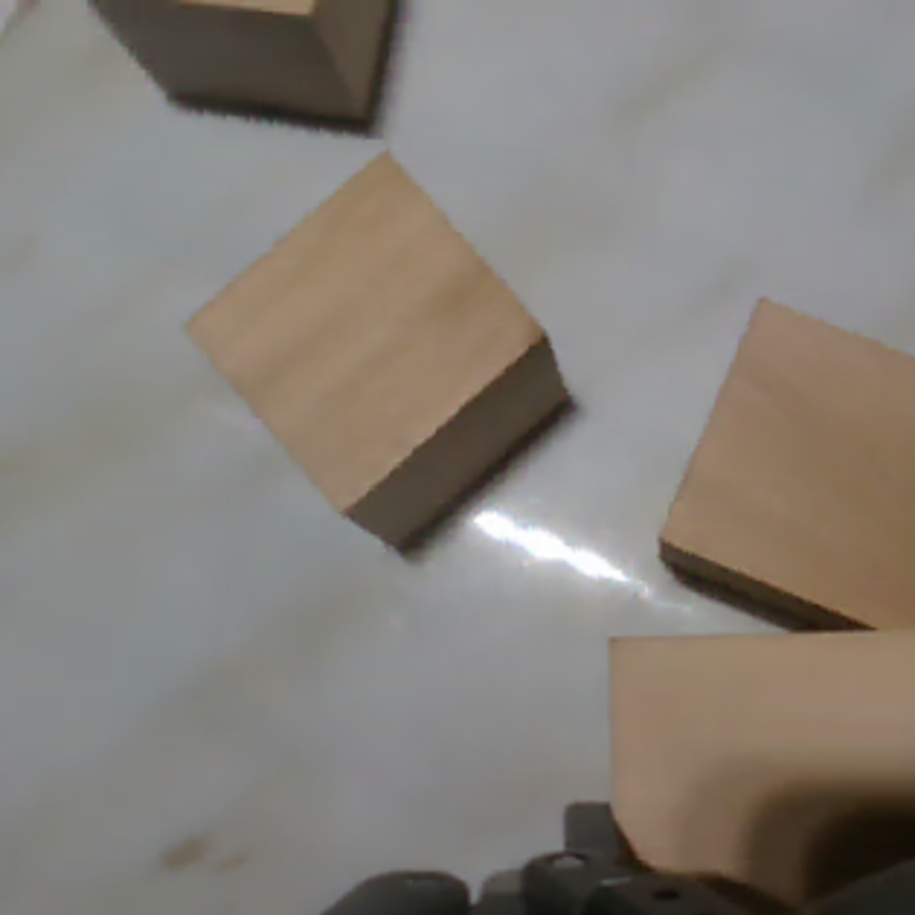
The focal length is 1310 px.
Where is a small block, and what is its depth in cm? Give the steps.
Location: (286, 56)
Edges: (137, 61), (381, 61)
Apparent size = 381 - 137 = 244 px
Actual size ≈ 5.2 cm
Depth = focal length * actual size / apparent size = 1310 * 5.2 / 244 = 27.9 cm
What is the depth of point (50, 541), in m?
0.292
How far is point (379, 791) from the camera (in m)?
0.280
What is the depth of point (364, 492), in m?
0.238
